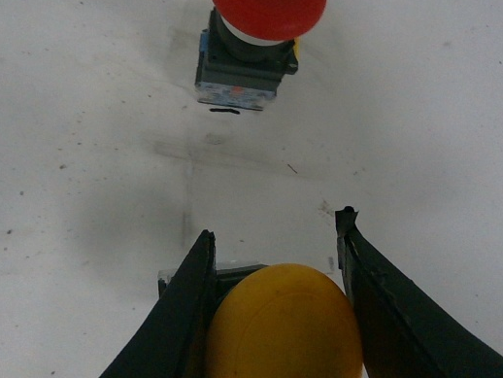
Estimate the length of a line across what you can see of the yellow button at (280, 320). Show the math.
Actual size ≈ 3.1 cm
Edges: (213, 320), (355, 320)
Size in the image = 355 - 213 = 142 px
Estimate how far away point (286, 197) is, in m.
0.180
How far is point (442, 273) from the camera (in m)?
0.183
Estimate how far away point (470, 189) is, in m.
0.197
